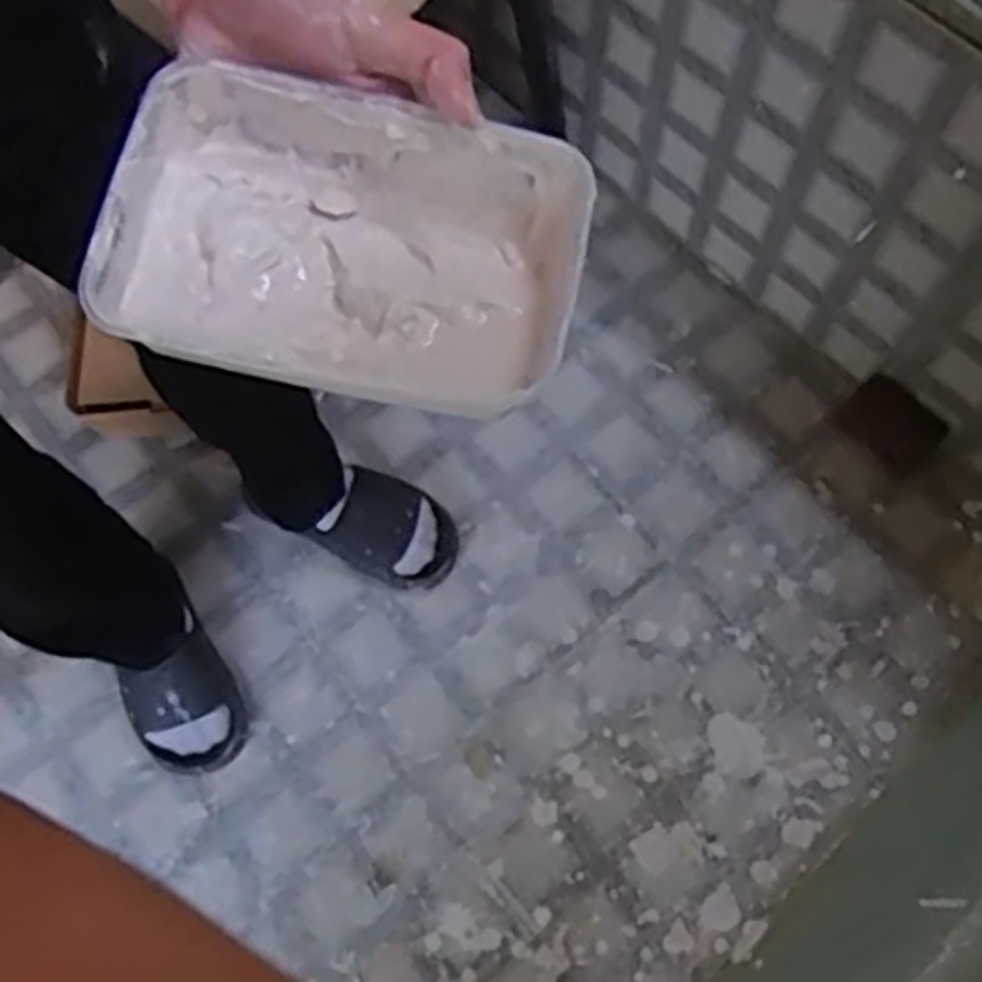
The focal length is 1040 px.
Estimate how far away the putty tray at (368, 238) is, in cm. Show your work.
Edges: (106, 188), (576, 292)
Physical size ≈ 18.0 cm
Size in pixels = √((576 - 106)² + (292 - 188)²) = 481 px
Depth = focal length · physical size / size in pixels = 1040 · 18.0 / 481 = 38.9 cm
